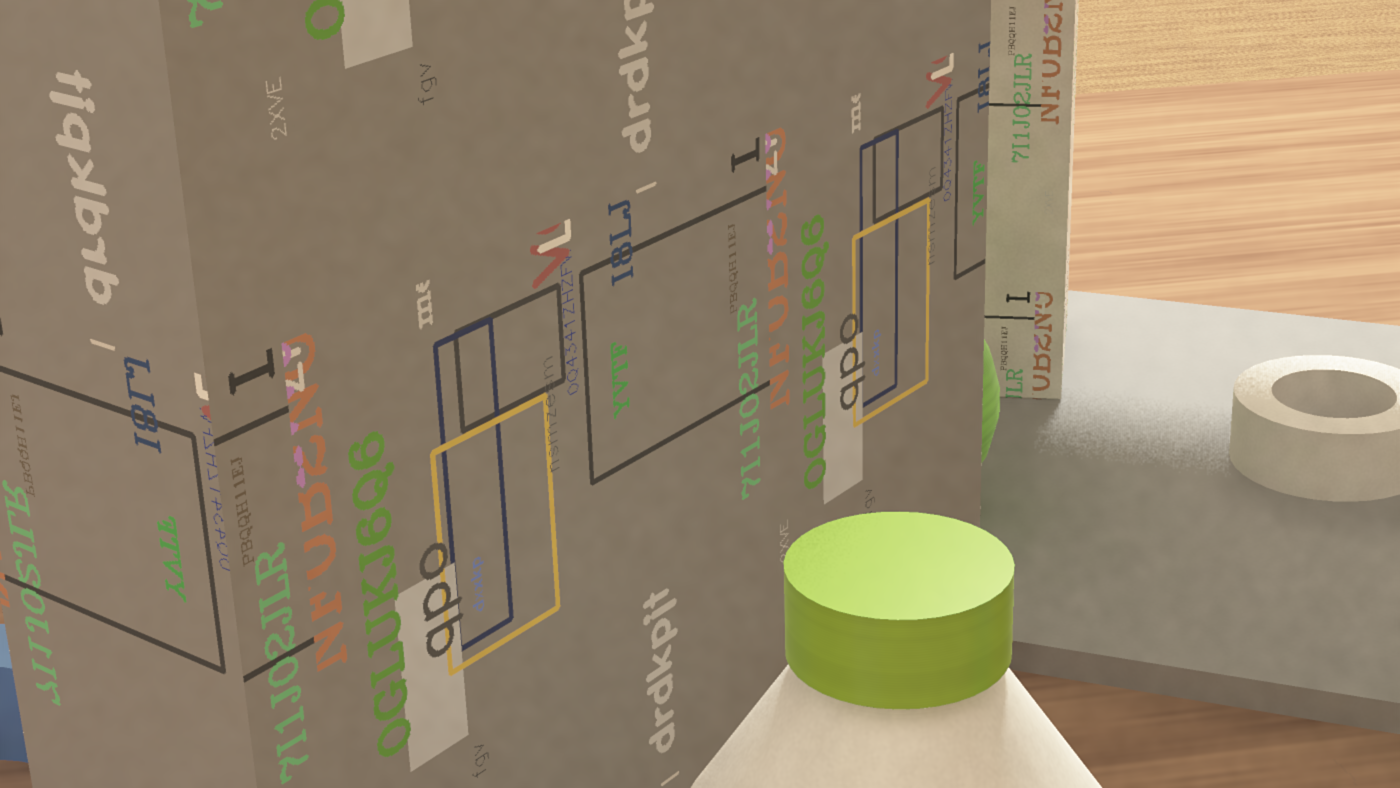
Which lies at the greater depth: the point at [890, 58] or the point at [1327, 344]? the point at [1327, 344]
Depth estimate for the point at [1208, 361], please. 0.681 m
Can you tell how far the point at [1129, 529] is from the camera? 0.584 m
i need the depth for the point at [626, 289] 0.375 m
